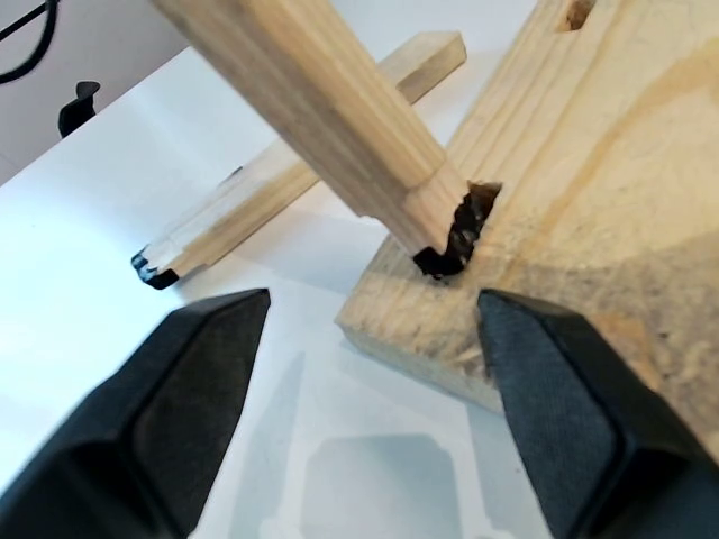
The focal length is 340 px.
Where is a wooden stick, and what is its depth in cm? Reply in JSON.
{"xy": [393, 168], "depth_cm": 8.3}
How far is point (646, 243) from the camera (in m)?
0.089
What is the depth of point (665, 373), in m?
0.073
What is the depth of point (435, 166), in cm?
9.2
